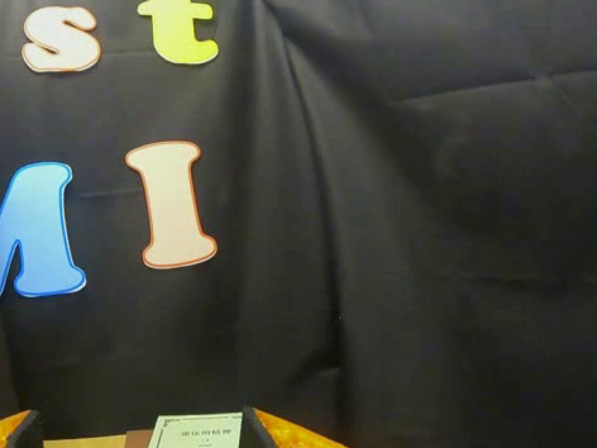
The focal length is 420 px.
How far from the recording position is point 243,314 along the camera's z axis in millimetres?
885

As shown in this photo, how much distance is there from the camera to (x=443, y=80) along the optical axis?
71.4 centimetres

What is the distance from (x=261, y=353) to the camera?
881 millimetres

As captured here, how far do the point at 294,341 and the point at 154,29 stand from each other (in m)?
0.920

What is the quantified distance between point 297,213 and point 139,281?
38.7 centimetres

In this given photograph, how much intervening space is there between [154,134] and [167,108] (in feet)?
0.278

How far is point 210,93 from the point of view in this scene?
91.7 centimetres

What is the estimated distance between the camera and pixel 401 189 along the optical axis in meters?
0.807

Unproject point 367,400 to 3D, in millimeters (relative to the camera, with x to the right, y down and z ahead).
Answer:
(180, 412, 795)

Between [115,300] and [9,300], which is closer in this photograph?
[9,300]

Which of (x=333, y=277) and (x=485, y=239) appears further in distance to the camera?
(x=333, y=277)

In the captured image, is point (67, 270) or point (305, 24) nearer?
point (67, 270)

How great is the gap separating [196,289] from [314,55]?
68.8cm

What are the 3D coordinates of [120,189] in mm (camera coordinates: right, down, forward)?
(-367, -87, 781)

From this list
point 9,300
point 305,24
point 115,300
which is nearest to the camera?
point 9,300

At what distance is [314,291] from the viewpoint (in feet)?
2.922

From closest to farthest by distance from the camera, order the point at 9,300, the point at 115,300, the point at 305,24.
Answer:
the point at 9,300
the point at 115,300
the point at 305,24

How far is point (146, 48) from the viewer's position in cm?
85.4

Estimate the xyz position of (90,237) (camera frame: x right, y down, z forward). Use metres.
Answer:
(-0.418, 0.029, 0.736)

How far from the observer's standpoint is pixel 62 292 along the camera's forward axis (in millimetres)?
687

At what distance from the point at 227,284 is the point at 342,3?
802 mm

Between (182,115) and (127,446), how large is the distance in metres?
0.789

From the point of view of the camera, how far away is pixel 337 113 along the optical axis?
880 millimetres
